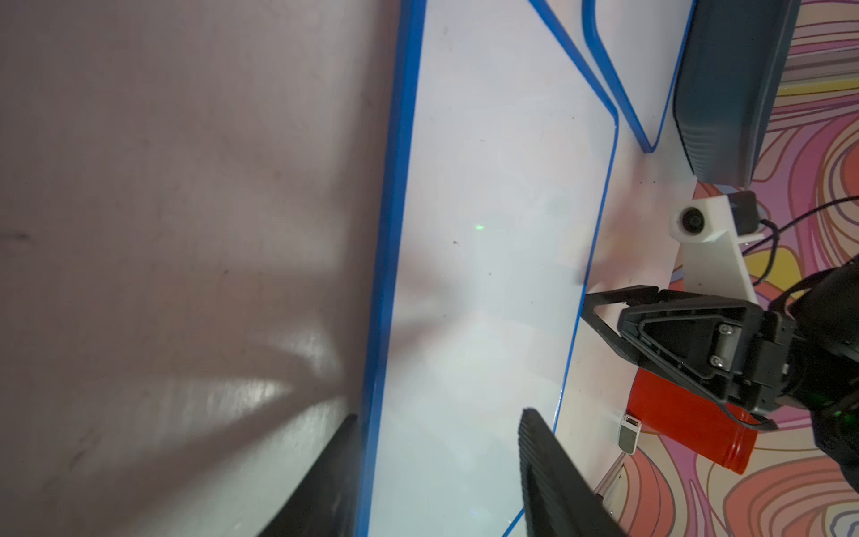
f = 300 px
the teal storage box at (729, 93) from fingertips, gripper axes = Right: 29.4 cm, then up: 9.6 cm, then forward: 27.2 cm
